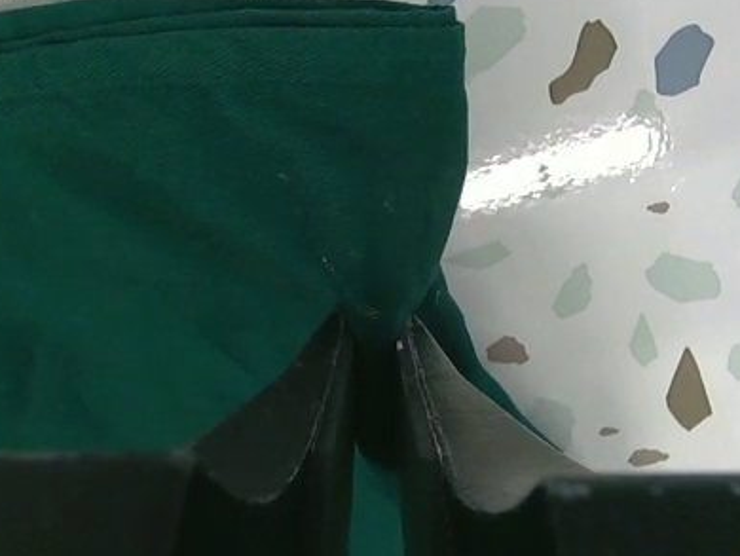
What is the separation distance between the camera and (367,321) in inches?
6.01

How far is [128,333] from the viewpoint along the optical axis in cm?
18.1

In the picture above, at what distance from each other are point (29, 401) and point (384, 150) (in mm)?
108

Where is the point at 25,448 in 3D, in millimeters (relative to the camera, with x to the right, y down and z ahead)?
(-87, 43, 191)

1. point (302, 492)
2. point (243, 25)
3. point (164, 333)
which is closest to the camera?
point (302, 492)

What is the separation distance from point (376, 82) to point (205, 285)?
0.061 m

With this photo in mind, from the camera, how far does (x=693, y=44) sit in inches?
6.28

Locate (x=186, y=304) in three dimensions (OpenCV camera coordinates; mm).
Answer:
(-43, 6, 178)

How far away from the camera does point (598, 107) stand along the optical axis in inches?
6.52

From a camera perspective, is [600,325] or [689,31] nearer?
[689,31]

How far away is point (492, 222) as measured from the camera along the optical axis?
17.8cm

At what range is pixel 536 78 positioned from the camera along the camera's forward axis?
0.162 m

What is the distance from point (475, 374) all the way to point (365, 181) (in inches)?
2.42

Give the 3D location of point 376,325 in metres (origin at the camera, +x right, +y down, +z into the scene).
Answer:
(0.001, 0.009, 0.152)

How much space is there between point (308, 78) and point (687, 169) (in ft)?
0.299

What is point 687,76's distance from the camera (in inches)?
6.41

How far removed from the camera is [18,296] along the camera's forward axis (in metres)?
0.176

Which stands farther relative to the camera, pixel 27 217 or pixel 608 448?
pixel 608 448

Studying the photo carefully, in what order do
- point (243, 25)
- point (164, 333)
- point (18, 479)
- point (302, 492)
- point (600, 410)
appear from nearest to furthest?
point (18, 479), point (302, 492), point (243, 25), point (164, 333), point (600, 410)

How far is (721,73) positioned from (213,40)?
111 mm

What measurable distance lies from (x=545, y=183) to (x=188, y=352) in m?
0.095

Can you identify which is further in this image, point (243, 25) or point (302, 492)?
point (243, 25)

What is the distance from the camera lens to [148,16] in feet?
0.495
